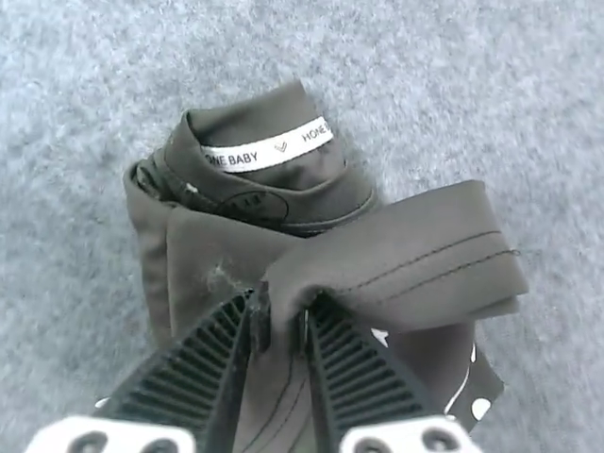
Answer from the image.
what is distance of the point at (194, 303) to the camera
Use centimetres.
15.6 cm
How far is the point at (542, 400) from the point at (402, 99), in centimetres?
15.9 cm
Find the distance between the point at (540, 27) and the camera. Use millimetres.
203 mm
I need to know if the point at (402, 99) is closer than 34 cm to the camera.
yes
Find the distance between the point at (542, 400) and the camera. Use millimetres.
206 mm
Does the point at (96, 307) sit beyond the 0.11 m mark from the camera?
yes
